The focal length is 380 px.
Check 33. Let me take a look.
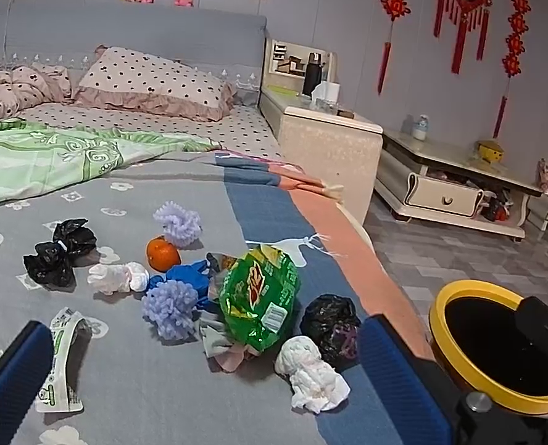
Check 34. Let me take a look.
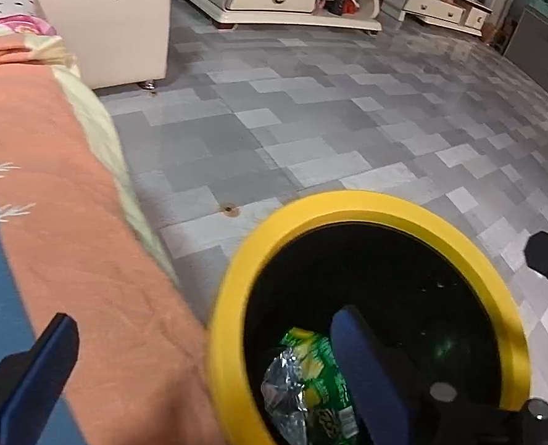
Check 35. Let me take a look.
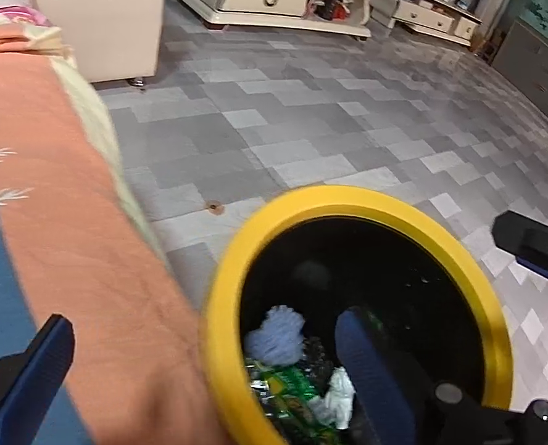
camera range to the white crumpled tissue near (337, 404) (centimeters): 40
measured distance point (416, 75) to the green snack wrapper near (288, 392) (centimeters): 255
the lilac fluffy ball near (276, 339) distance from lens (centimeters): 41
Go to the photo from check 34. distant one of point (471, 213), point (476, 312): point (471, 213)
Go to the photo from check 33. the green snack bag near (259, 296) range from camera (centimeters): 38
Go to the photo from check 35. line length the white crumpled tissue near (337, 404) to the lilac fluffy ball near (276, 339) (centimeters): 11
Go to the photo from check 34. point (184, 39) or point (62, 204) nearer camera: point (62, 204)
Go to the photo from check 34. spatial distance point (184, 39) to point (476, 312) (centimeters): 175
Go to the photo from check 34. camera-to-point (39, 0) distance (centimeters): 80
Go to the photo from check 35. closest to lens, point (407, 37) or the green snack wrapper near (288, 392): green snack wrapper near (288, 392)
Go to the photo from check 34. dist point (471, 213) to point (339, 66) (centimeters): 101
